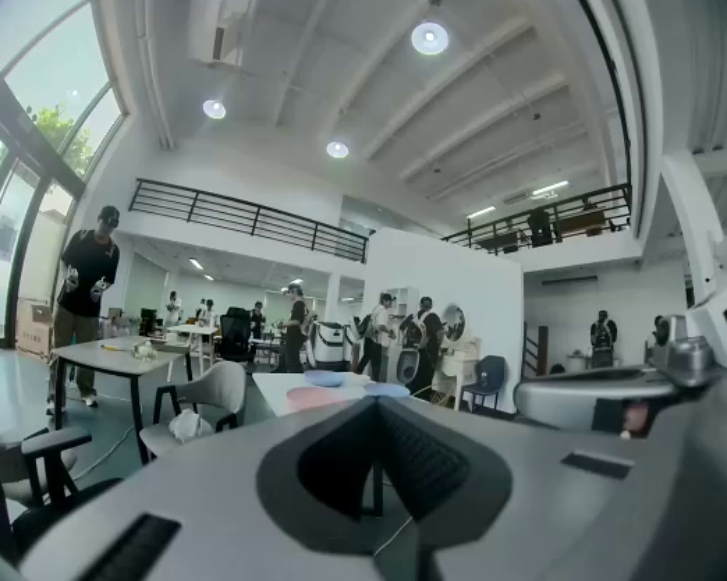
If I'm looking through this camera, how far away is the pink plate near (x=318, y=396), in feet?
2.9 feet.
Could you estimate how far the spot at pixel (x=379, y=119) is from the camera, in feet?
14.6 feet.
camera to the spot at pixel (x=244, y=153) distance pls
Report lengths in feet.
14.0 feet.
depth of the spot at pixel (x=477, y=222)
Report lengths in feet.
23.4 feet.
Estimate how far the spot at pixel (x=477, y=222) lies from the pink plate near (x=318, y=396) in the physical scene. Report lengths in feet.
27.2 feet.
